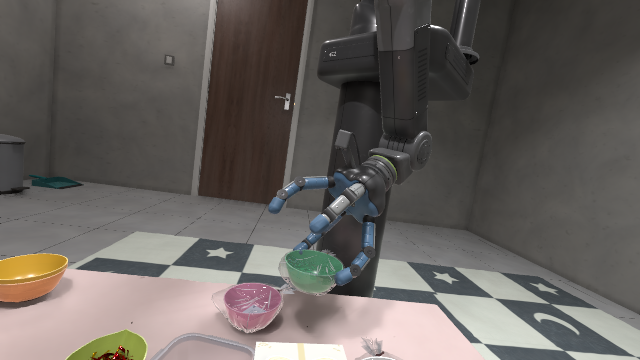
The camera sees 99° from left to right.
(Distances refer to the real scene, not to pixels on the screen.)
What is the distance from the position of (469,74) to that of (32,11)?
3176 millimetres

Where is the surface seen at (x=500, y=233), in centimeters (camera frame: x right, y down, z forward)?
(159.3, 47.2, 241.4)

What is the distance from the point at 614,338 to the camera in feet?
3.722

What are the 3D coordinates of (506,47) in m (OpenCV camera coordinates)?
(1.814, -1.288, 2.660)

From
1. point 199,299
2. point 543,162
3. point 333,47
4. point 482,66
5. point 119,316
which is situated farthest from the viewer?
point 482,66

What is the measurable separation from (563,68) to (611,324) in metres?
1.750

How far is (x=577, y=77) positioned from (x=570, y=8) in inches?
22.86

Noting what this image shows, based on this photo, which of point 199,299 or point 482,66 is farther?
point 482,66

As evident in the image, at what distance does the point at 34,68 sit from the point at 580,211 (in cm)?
417.0

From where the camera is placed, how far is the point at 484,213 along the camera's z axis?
2645mm

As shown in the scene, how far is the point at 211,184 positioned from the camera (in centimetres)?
259.9

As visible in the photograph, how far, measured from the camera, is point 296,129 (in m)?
2.589

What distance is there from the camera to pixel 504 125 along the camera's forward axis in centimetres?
254.5

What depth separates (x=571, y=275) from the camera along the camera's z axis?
177.9 centimetres

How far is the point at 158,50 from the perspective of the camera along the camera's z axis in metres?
2.424

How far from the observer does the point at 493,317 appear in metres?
1.157

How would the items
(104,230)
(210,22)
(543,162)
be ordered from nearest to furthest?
(104,230) < (543,162) < (210,22)

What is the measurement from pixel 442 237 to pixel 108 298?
2469 mm

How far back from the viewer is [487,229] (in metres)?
2.577

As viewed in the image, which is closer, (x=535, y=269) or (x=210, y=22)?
(x=535, y=269)

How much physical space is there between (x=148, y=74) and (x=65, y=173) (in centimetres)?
117.6

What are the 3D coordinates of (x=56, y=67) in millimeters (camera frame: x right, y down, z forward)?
(-2286, -976, 2373)
